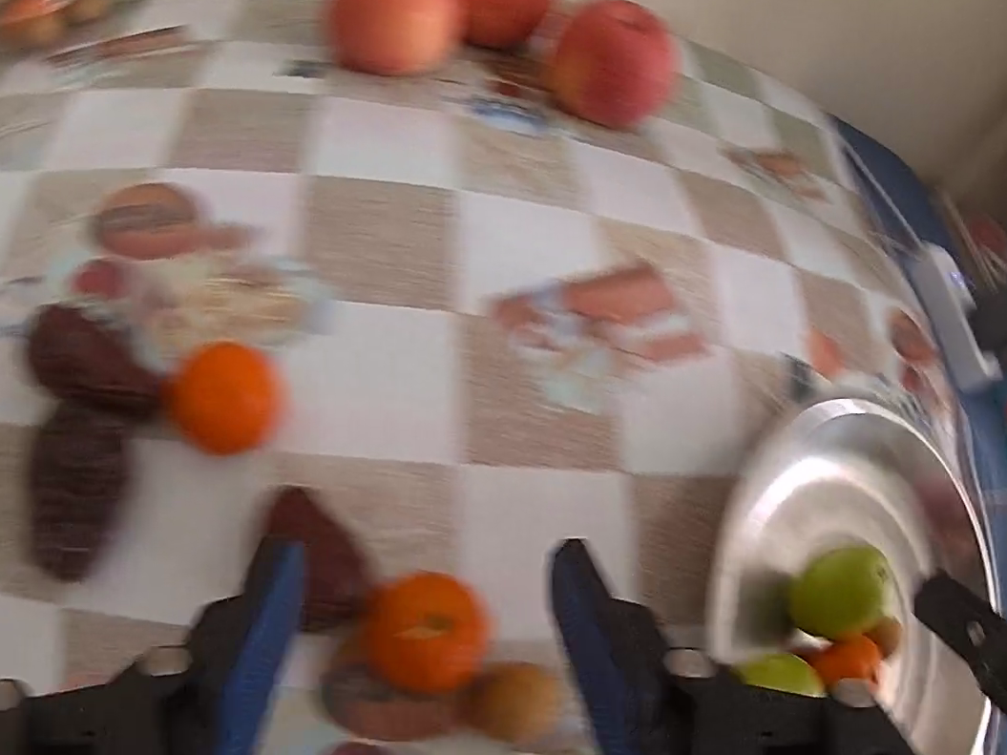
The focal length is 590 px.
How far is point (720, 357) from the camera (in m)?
0.237
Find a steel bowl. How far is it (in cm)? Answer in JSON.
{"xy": [842, 473], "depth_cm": 22.6}
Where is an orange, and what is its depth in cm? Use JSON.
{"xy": [227, 391], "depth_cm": 16.4}
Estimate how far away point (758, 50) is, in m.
0.376
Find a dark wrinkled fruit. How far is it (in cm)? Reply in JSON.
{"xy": [78, 357], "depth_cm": 15.7}
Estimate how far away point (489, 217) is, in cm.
24.0
